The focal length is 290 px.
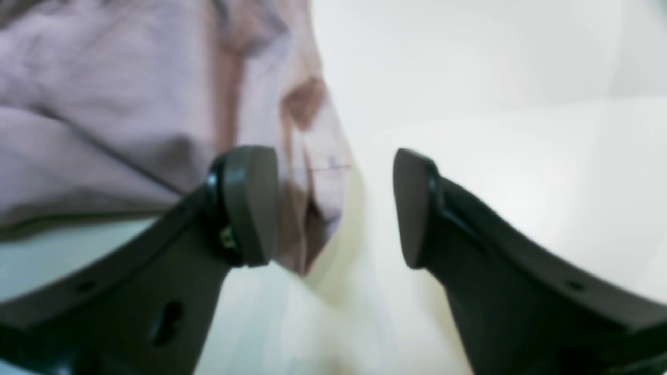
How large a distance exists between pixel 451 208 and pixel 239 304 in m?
0.16

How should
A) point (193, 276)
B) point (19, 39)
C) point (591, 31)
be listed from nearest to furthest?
point (193, 276)
point (19, 39)
point (591, 31)

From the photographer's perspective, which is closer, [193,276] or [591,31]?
[193,276]

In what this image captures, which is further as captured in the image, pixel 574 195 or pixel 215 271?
pixel 574 195

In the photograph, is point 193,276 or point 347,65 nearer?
point 193,276

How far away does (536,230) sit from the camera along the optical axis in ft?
0.69

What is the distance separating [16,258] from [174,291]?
0.19 metres

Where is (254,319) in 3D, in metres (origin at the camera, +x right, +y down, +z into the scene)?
(-0.054, 0.088, 0.191)

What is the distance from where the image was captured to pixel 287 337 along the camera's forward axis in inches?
7.61

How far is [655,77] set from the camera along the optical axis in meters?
0.22

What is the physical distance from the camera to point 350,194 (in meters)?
0.19

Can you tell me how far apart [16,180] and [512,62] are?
1.042 feet

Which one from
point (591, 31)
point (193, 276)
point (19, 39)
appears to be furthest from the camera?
point (591, 31)

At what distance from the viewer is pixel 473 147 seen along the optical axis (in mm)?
206

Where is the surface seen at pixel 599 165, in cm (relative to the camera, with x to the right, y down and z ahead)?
(20.2, -1.7, 21.6)

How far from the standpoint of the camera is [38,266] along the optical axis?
17.4cm

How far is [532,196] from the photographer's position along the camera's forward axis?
0.21 meters

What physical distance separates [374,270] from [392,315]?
35 millimetres

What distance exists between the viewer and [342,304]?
0.20 m

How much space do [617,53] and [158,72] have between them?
0.32 metres

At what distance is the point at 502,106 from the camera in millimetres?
207

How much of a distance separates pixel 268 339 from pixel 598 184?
0.27 m

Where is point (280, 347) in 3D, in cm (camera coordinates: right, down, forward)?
(-3.7, 10.8, 19.3)
